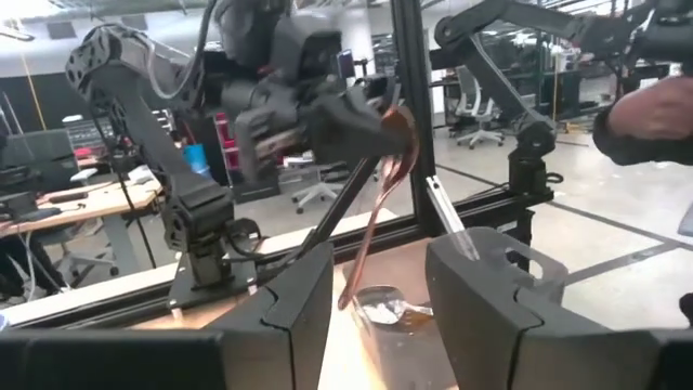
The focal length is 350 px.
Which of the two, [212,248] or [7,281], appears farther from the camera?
[7,281]

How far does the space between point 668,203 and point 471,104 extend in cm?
256.3

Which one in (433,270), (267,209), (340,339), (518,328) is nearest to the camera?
(518,328)

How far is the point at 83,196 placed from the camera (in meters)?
1.637

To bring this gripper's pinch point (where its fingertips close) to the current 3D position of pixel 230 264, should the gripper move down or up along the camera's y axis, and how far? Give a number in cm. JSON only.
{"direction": "down", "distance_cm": 8.2}

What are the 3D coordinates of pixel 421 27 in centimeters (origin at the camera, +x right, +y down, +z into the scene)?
(10.6, -25.0, 51.2)

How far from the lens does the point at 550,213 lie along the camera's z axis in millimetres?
2521

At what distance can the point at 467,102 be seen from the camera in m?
4.560

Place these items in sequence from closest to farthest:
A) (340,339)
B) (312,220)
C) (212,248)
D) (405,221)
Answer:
(340,339), (212,248), (405,221), (312,220)

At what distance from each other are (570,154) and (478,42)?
3833 mm

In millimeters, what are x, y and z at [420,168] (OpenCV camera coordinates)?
(116, -48, 573)

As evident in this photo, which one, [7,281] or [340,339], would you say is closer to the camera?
[340,339]

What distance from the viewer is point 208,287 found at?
50.6 cm

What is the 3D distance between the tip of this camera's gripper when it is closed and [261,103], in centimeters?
23.2

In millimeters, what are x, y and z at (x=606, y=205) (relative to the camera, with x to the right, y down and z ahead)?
(1844, 52, 2484)

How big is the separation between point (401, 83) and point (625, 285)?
178.3 centimetres

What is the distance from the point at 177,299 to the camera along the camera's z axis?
0.484 m

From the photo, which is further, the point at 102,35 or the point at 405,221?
the point at 405,221

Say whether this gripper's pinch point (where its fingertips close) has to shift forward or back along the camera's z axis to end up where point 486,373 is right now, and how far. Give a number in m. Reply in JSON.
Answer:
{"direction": "back", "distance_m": 0.040}

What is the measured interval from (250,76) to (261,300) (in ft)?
0.978

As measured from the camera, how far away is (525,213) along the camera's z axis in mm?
656

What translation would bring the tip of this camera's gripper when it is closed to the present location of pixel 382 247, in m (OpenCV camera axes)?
(0.045, 0.063, 0.474)

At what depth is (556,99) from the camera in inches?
174.68

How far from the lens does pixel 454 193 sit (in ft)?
10.282

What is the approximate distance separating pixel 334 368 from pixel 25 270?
1.955 metres

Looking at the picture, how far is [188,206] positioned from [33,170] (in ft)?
6.406

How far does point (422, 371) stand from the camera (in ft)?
1.034
